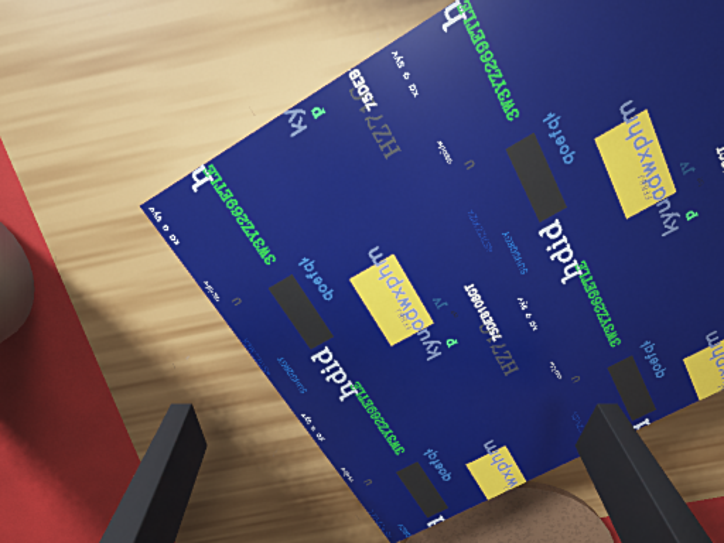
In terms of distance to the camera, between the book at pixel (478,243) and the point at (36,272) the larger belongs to the point at (36,272).
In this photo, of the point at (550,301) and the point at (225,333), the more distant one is the point at (225,333).
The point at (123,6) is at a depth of 0.12 m.
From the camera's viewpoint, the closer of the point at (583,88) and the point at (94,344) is the point at (583,88).
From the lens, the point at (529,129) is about 0.11 m away.
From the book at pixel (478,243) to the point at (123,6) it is 0.13 m.
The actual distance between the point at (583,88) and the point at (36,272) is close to 0.19 m.
